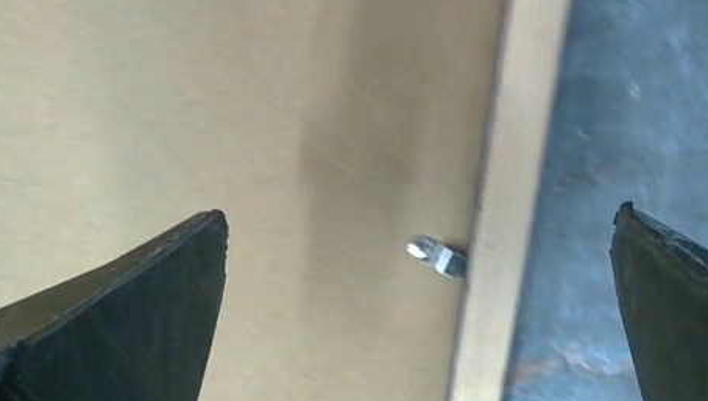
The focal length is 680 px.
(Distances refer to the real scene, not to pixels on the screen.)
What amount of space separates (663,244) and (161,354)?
8.7cm

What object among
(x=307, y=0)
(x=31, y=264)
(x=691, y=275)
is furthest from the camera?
(x=31, y=264)

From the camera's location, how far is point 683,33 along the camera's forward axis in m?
0.18

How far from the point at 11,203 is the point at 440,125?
0.12 metres

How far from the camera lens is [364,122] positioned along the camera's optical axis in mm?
191

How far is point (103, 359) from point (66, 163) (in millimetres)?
112

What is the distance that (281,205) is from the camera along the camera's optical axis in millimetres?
198

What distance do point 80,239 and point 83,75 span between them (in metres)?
0.05

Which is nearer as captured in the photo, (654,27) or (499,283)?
(654,27)

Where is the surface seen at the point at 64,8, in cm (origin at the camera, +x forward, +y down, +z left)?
(18.0, -5.0, 7.5)

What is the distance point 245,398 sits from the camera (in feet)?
0.72

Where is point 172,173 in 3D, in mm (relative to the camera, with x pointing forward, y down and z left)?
(193, -8, 50)

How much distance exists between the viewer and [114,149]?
19.2 centimetres

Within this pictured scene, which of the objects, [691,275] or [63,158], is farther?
[63,158]

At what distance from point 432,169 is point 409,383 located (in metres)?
0.07

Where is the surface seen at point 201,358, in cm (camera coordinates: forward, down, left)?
(13.6, 3.0, 2.9)

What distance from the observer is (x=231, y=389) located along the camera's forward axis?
219 mm

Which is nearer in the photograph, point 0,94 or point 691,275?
point 691,275

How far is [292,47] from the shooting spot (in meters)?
0.18

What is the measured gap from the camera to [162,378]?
11.6 cm

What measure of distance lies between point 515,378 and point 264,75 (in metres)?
0.12

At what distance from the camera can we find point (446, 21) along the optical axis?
0.601 ft

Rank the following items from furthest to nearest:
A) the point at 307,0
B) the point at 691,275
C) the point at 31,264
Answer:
the point at 31,264 → the point at 307,0 → the point at 691,275
